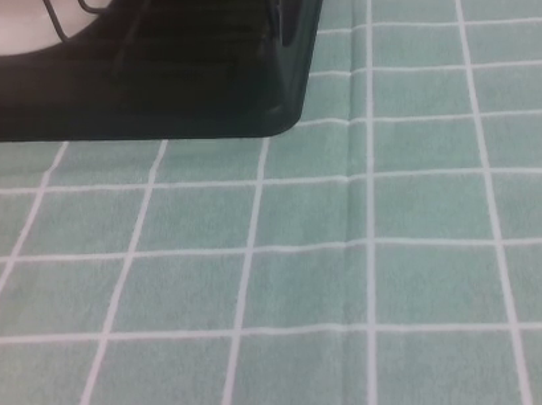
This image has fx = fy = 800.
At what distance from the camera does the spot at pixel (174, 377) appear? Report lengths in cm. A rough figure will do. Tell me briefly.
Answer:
The camera is separated from the spot at pixel (174, 377) by 27 centimeters.
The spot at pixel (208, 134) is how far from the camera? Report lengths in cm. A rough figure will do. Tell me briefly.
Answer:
The spot at pixel (208, 134) lies at roughly 36 centimeters from the camera.
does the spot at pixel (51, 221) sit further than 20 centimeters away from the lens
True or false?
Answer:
true
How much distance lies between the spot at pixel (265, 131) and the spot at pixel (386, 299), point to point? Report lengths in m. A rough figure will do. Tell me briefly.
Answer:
The spot at pixel (265, 131) and the spot at pixel (386, 299) are 0.11 meters apart.
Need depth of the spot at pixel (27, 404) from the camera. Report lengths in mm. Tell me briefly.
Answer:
In this image, the depth of the spot at pixel (27, 404) is roughly 271 millimeters.
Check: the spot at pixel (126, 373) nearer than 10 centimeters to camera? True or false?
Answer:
false
